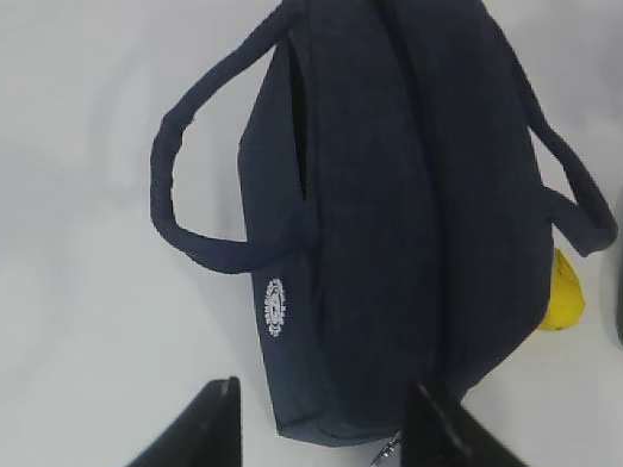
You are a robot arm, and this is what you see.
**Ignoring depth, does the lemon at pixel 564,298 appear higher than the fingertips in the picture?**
Yes.

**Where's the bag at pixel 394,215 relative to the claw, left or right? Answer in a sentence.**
With respect to the fingers, the bag at pixel 394,215 is located on the right.

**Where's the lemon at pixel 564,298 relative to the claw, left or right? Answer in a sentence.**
With respect to the fingers, the lemon at pixel 564,298 is located on the right.

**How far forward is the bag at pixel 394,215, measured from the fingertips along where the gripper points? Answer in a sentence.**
In the gripper's forward direction, the gap from the tips to the bag at pixel 394,215 measures 12.7 cm.

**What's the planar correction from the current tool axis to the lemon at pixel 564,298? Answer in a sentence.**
The in-plane displacement from the gripper axis to the lemon at pixel 564,298 amounts to 16.9 cm to the right and 9.1 cm down.

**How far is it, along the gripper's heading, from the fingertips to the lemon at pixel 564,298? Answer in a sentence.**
The approach-axis offset between the TCP and the lemon at pixel 564,298 is 27.4 cm.

